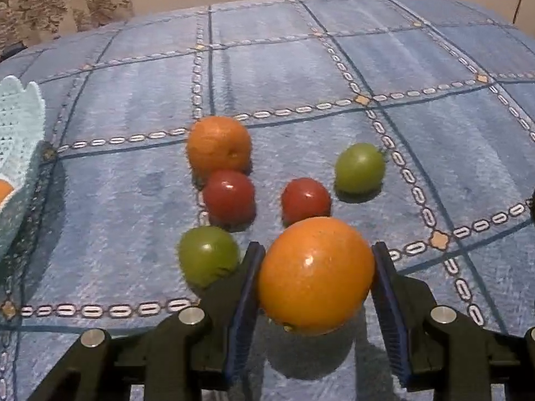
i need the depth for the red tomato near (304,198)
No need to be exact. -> The depth is 17 centimeters.
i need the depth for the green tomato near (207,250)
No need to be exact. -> The depth is 14 centimeters.
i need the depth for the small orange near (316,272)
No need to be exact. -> The depth is 10 centimeters.
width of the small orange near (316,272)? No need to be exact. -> 3 centimeters wide.
